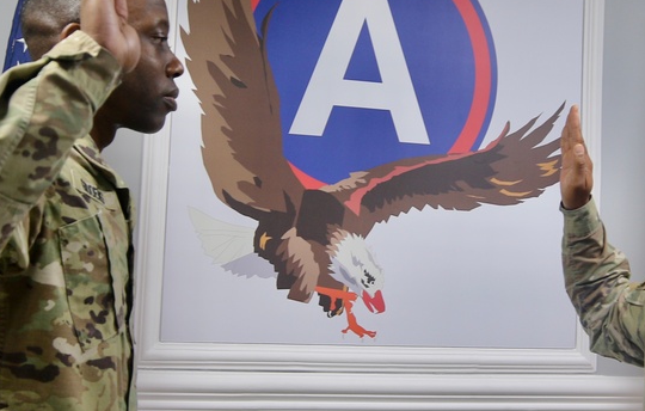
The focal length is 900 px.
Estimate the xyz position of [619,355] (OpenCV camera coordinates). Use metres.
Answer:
(0.73, 0.37, 2.16)

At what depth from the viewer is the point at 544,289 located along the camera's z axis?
8.55 feet

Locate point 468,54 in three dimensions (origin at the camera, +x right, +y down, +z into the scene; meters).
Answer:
(0.43, -0.45, 2.60)

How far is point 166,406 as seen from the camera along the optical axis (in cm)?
234

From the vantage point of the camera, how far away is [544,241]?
8.60 feet

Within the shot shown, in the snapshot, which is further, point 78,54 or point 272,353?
point 272,353

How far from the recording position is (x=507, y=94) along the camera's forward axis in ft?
8.61

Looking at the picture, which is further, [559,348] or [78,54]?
[559,348]

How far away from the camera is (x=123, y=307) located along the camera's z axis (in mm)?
1457

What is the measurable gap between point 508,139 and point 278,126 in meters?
0.68

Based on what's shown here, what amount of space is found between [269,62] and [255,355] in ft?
2.60

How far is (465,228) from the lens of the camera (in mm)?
2570

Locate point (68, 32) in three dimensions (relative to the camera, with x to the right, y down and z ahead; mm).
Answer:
(-363, -249, 1310)

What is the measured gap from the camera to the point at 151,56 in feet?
5.20

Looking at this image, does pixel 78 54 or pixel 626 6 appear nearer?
pixel 78 54

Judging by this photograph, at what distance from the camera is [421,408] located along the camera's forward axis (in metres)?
2.49

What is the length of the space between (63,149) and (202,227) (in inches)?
54.2

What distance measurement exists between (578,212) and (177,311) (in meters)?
1.06

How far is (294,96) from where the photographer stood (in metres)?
2.49

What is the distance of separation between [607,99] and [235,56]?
114cm

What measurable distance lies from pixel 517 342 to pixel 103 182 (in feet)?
4.92
